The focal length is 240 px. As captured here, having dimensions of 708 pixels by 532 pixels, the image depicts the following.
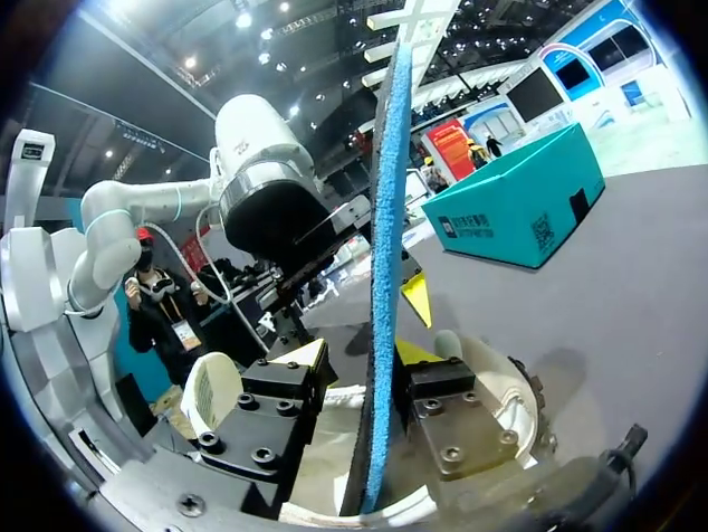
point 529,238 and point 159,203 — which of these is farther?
point 159,203

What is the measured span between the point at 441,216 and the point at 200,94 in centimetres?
603.2

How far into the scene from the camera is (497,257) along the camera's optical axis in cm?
35.7

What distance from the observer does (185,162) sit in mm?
4884

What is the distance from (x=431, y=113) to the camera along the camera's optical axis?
6637mm

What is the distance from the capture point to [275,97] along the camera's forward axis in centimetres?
481.2

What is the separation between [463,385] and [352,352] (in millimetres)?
359

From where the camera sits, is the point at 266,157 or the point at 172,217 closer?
the point at 266,157

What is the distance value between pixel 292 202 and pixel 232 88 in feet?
20.291

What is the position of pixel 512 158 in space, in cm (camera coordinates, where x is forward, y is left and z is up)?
(49.3, -43.2, 29.0)

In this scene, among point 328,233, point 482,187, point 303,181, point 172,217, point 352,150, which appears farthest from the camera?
point 352,150

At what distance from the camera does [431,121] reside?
21.669 feet

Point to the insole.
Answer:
(389, 199)

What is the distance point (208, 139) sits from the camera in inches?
188.90

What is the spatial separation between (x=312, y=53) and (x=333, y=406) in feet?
21.399

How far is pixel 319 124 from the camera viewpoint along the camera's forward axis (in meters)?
6.512

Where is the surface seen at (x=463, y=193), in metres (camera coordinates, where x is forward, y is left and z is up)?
(0.353, -0.184, 0.119)

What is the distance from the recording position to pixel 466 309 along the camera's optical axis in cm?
31.2
